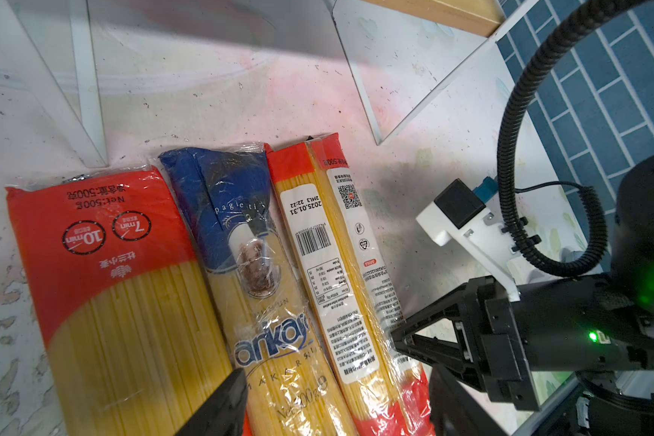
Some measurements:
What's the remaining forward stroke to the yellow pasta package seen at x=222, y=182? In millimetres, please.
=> The yellow pasta package seen at x=222, y=182: 128 mm.
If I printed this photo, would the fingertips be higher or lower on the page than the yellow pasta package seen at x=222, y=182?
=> In the photo, the fingertips appear lower than the yellow pasta package seen at x=222, y=182.
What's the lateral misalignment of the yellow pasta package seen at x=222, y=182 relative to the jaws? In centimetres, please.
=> From here, 9.0 cm to the left.
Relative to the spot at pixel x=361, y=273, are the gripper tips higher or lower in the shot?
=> In the shot, the gripper tips appear lower than the spot at pixel x=361, y=273.
